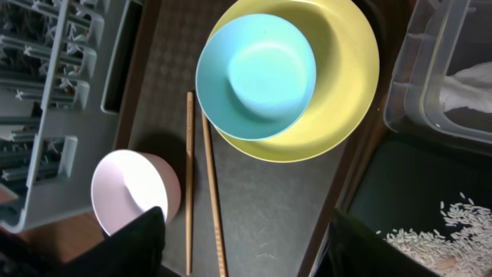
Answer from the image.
[request] What lateral offset separates the yellow plate seen at x=330, y=20 from the gripper's fingertips? Give it in millimetres.
[reply] For the yellow plate seen at x=330, y=20: 88 millimeters to the right.
[request] Left or right of the gripper: the pale pink-white bowl seen at x=135, y=183?
[reply] Confirmed: left.
[request] Q: fingertip offset to the light blue bowl seen at x=257, y=68 in gripper frame? Give it in millimetres.
[reply] 14 millimeters to the right, 24 millimeters up and 218 millimeters forward from the fingertips.
